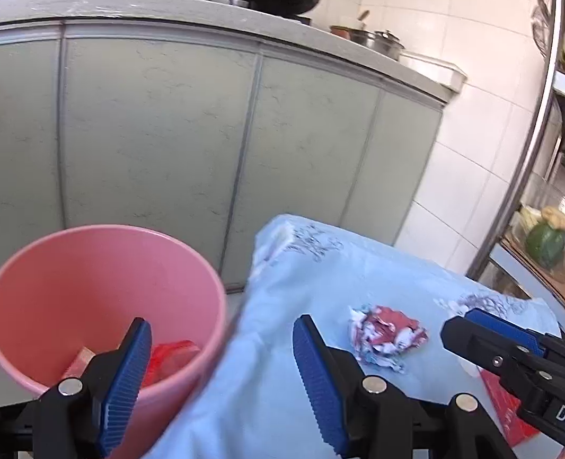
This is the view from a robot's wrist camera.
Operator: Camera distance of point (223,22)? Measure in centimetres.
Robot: Approximately 53.1 centimetres
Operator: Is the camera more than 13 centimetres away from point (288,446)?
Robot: Yes
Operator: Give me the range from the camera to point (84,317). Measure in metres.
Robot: Approximately 0.345 metres
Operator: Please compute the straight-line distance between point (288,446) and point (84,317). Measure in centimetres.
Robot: Approximately 30.3 centimetres
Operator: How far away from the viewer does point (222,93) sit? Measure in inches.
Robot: Approximately 24.6 inches
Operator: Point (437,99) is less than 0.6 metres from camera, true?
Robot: No
